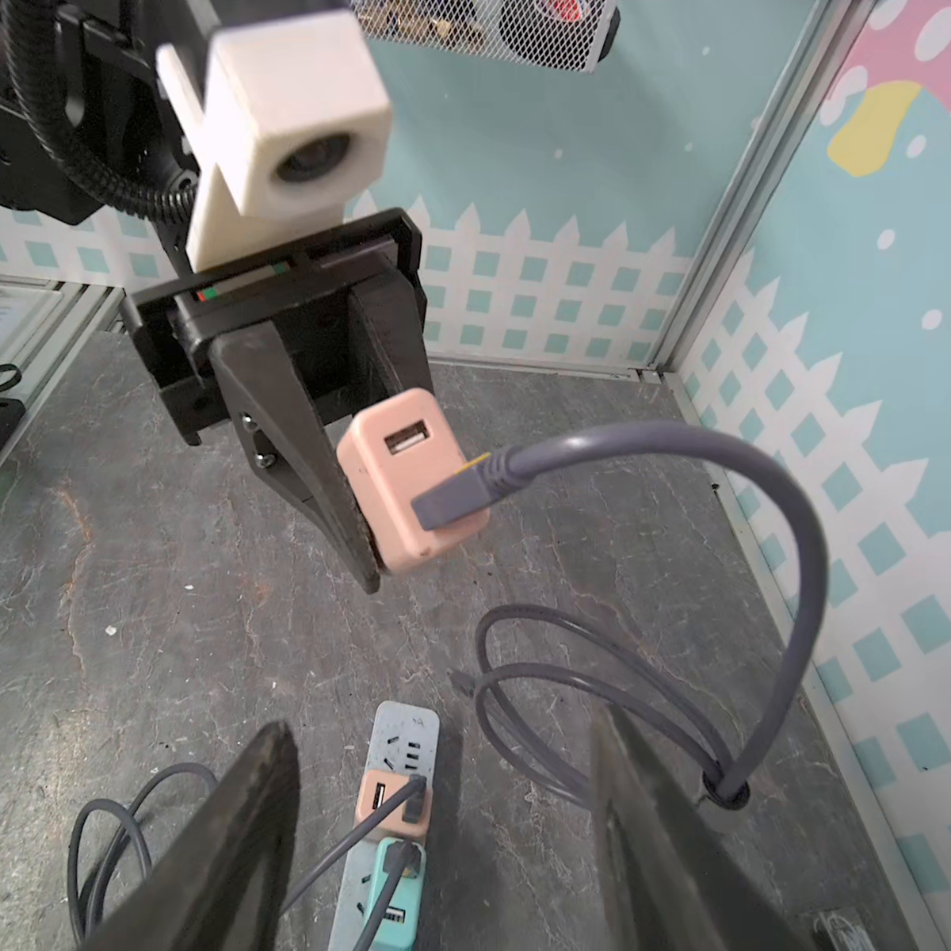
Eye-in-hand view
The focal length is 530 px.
Direction to move the gripper sideways, away from the pink adapter located at x=393, y=825: right.
To avoid the teal adapter located at x=403, y=899, the gripper should sidestep right.
best vertical move in the frame to get closer to the pink adapter located at x=393, y=825: down
